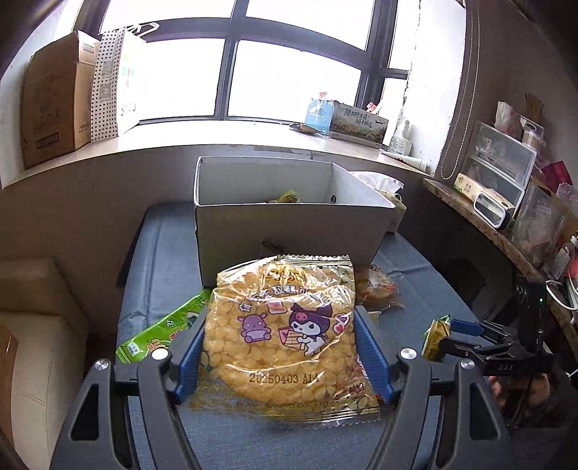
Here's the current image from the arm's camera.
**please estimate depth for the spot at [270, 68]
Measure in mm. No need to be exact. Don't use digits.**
seven hundred sixty-six millimetres

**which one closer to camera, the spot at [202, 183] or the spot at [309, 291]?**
the spot at [309, 291]

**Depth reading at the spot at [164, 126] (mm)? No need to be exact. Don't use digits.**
six hundred twenty-four millimetres

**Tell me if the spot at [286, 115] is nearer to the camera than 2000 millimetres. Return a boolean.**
true

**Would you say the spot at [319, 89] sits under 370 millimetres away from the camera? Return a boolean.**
false

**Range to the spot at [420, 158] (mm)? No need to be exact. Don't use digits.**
seven hundred thirty-seven millimetres

